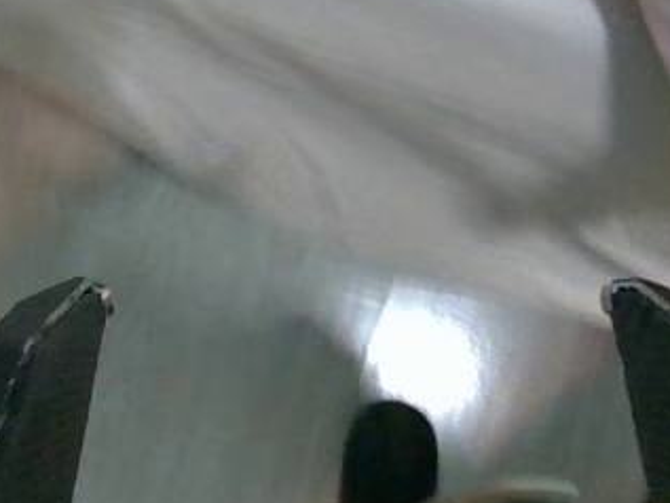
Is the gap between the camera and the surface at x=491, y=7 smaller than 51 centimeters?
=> yes
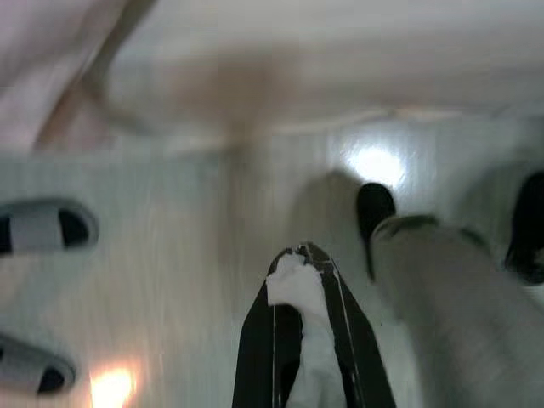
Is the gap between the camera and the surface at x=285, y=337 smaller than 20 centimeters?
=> yes
